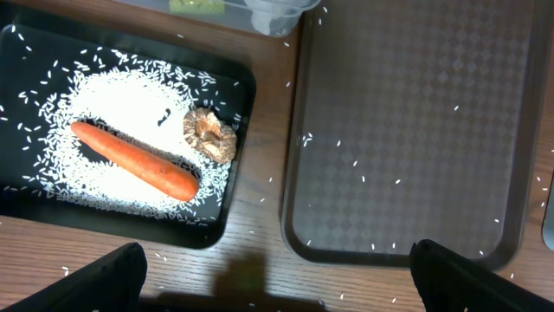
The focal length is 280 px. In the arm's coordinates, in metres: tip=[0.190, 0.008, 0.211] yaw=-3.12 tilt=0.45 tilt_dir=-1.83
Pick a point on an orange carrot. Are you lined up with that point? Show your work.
Orange carrot: pixel (160, 173)
Going straight down, the gripper lands at: (252, 180)
Offset right in the image ≈ -0.091 m
Offset up in the image ≈ 0.010 m
Image right, in the arm's axes = (cos(yaw), sin(yaw)) = (cos(-3.12), sin(-3.12)) = (-1.000, -0.022)
Image up, in the arm's axes = (-sin(yaw), cos(yaw)) = (0.022, -1.000)
Move = offset right × image right + offset up × image up = -0.091 × (-1.000, -0.022) + 0.010 × (0.022, -1.000) = (0.091, -0.008) m
Goal = tip + move = (0.190, 0.008) + (0.091, -0.008) = (0.281, 0.000) m
Distance to move = √(0.091² + (-0.008)²) = 0.091 m
Lined up (within 0.02 m)? 0.091 ≥ 0.02, so no
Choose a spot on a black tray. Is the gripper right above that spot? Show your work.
Black tray: pixel (48, 29)
Going straight down, the gripper lands at: (252, 180)
Offset right in the image ≈ -0.206 m
Offset up in the image ≈ 0.153 m
Image right, in the arm's axes = (cos(yaw), sin(yaw)) = (cos(-3.12), sin(-3.12)) = (-1.000, -0.022)
Image up, in the arm's axes = (-sin(yaw), cos(yaw)) = (0.022, -1.000)
Move = offset right × image right + offset up × image up = -0.206 × (-1.000, -0.022) + 0.153 × (0.022, -1.000) = (0.209, -0.148) m
Goal = tip + move = (0.190, 0.008) + (0.209, -0.148) = (0.399, -0.140) m
Distance to move = √(0.209² + (-0.148)²) = 0.256 m
Lined up (within 0.02 m)? 0.256 ≥ 0.02, so no
